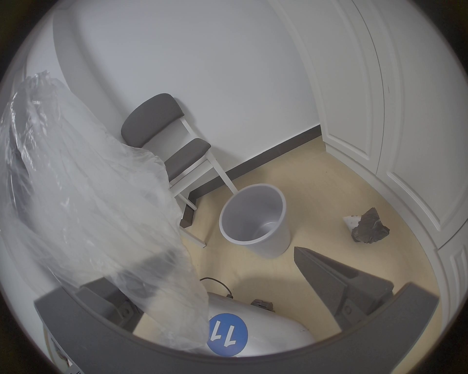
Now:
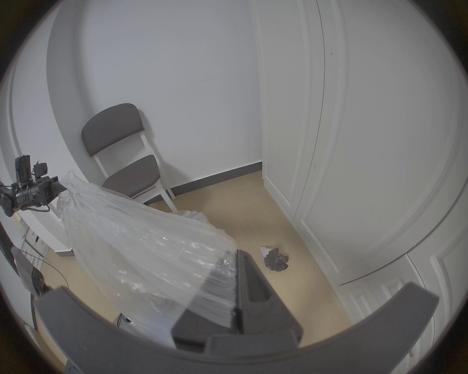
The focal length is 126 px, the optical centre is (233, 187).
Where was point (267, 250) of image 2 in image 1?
[355, 218]
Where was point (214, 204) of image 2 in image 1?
[274, 180]
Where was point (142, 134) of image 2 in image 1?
[183, 120]
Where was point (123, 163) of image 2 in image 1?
[170, 157]
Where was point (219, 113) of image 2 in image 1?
[257, 80]
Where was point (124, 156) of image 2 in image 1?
[170, 149]
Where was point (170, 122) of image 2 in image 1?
[209, 102]
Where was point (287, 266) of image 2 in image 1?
[388, 229]
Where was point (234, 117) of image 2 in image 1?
[274, 81]
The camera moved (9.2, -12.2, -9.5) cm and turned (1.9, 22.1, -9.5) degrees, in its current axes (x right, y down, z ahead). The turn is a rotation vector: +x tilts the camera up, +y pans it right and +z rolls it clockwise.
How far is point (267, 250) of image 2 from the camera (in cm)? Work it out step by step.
Match in image 1: (355, 218)
Lens distortion: too large to triangulate
Estimated depth ≈ 56.7 cm
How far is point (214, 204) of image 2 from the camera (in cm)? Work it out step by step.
Match in image 1: (274, 180)
Lens distortion: small
Corrected for the turn = (274, 180) rotated by (-1.9, -22.1, 9.5) degrees = (224, 187)
Parallax in y = 187 - 204 = -17 px
Pixels from centre = 187 - 187 = 0 px
Depth = (focal length · move down - pixels from centre · move ahead) / parallax = (126 · (-12.2) - 0 · (-9.5)) / (-17) = (-1537.2 - 0) / (-17) = -1537.2 / (-17) = 90.4 cm
